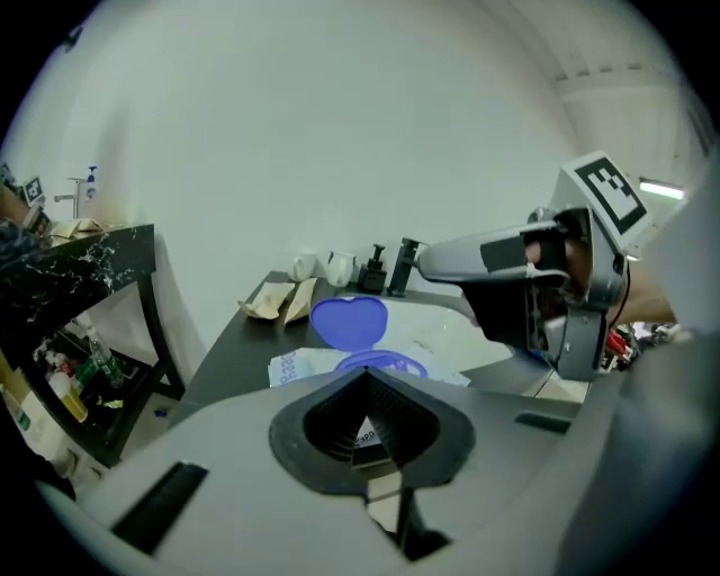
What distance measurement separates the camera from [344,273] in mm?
446

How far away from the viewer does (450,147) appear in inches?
17.53

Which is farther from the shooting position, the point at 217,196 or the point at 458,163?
the point at 458,163

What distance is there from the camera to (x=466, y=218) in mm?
555

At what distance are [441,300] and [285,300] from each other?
1.736 feet

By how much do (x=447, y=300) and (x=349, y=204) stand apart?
492 millimetres

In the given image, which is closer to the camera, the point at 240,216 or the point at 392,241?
the point at 240,216

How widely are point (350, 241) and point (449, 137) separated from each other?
50.6cm

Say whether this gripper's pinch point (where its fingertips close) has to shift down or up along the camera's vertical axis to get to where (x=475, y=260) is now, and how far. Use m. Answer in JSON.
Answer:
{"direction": "up", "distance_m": 0.070}

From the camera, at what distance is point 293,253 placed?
1.537 ft

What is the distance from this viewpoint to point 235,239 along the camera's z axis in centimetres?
40.9

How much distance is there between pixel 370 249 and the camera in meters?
0.52

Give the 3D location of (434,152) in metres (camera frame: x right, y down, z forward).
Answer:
(0.240, -0.439, 0.445)

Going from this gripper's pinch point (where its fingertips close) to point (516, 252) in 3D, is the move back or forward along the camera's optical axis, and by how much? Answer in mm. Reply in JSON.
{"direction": "back", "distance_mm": 32}

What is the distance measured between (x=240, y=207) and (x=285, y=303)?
321mm

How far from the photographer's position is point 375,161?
1.400 feet

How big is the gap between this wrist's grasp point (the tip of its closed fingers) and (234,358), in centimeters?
16.5

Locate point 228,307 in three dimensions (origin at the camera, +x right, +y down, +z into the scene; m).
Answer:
(-0.430, 0.070, 0.469)

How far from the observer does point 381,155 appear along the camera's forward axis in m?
0.42

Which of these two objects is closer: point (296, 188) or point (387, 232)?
point (296, 188)

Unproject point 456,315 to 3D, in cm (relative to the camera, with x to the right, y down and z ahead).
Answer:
(31.6, 9.8, 51.9)

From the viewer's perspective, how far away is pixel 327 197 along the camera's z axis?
43.7cm

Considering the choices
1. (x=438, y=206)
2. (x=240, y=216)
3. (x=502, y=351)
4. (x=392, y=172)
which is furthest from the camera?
(x=438, y=206)

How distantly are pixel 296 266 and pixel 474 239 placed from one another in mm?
383

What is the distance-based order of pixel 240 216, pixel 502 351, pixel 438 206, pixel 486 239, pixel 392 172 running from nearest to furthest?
pixel 486 239, pixel 502 351, pixel 240 216, pixel 392 172, pixel 438 206

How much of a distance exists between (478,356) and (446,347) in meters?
0.08

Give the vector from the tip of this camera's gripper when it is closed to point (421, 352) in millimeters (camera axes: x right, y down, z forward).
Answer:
(75, 39, 109)
